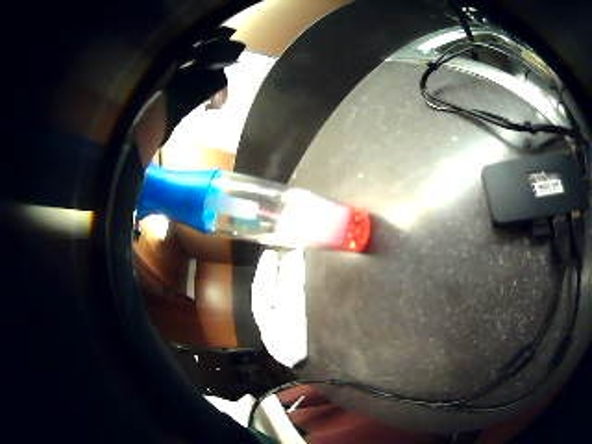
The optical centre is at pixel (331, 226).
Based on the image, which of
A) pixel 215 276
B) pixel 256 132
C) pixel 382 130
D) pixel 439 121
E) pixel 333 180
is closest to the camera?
pixel 439 121

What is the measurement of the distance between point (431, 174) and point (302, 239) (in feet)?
0.390

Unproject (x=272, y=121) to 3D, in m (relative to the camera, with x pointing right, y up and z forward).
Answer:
(-0.165, 0.299, 0.313)

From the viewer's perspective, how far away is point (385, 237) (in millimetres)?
130

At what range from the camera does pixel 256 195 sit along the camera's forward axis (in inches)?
3.38

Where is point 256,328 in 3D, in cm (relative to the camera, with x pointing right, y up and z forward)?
(-54.6, -73.9, 78.6)

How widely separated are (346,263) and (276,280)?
1.025 feet

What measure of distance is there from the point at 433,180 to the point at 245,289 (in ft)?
4.077

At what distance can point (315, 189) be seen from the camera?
29.0 cm

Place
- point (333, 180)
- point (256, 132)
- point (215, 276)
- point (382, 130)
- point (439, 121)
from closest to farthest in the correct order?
point (439, 121), point (382, 130), point (333, 180), point (256, 132), point (215, 276)

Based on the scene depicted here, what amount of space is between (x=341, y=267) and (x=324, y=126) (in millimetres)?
376

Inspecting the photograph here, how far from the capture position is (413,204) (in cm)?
11.0

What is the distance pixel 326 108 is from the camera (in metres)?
0.312

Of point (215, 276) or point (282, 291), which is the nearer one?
point (282, 291)

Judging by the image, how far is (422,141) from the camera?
10.5 centimetres

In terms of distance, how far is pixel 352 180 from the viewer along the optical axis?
0.617ft

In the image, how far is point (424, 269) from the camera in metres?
0.093

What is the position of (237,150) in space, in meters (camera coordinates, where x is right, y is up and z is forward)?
(-0.298, 0.244, 0.354)

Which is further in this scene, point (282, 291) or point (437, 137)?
point (282, 291)

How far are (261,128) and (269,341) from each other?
671 millimetres

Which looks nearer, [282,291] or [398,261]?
[398,261]

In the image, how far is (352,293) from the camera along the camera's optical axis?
153mm

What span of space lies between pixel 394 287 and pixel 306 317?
0.667 feet
